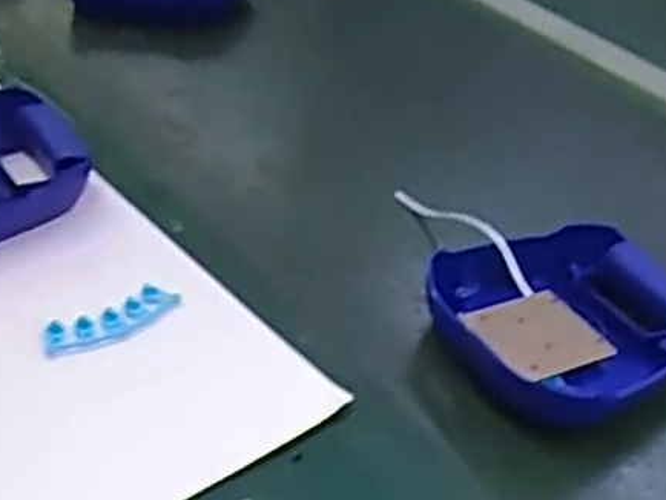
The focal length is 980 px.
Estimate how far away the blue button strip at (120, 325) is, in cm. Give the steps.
Opposite edges: (43, 347), (180, 295)
True span ≈ 10.0 cm
Apparent span = √((180 - 43)² + (347 - 295)²) = 147 px
Distance from the camera = focal length × true span / apparent span = 980 × 10.0 / 147 = 66.7 cm
